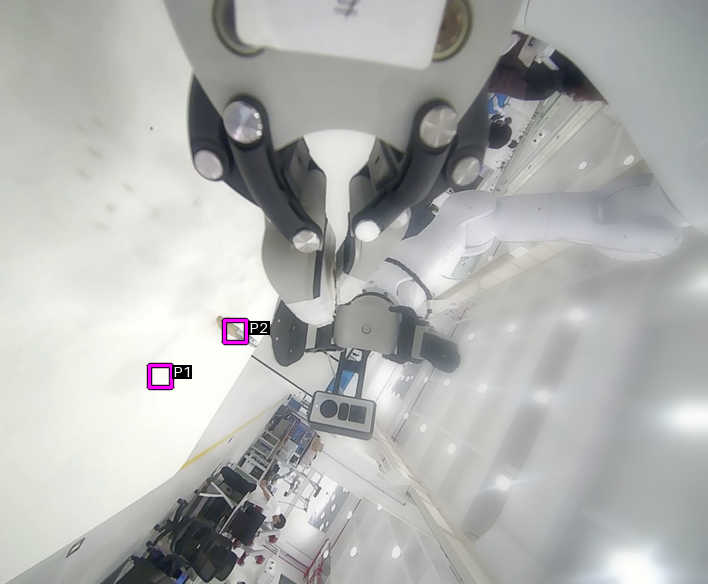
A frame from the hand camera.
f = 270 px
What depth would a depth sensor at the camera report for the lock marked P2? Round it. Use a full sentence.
Measured from the camera, the lock marked P2 is 39 centimeters away.

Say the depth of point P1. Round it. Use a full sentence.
Point P1 has a depth from the camera of 32 centimeters.

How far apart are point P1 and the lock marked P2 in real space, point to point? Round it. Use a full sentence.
A straight line from point P1 to the lock marked P2 would be 10 centimeters long.

